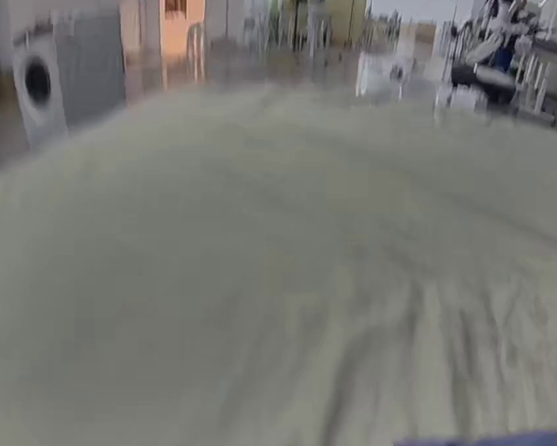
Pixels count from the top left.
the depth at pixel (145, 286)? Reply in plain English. That's 336 millimeters.
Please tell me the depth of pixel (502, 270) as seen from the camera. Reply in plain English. Close to 322 millimeters.
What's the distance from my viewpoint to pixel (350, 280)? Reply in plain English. About 322 millimeters from the camera.
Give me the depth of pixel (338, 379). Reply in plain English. 234 millimeters, roughly.
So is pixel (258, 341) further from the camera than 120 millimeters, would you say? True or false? true
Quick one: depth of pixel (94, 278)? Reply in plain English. About 354 millimeters from the camera.
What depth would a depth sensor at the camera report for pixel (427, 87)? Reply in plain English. Depth: 4002 millimeters.
